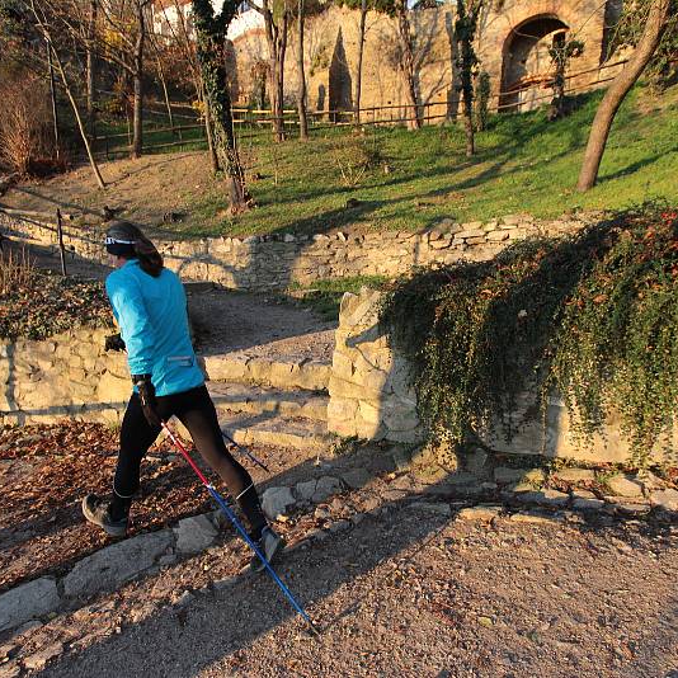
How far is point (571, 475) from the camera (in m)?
3.592
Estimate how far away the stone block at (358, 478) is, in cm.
382.0
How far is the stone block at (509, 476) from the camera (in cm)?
368.2
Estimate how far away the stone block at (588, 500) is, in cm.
336.0
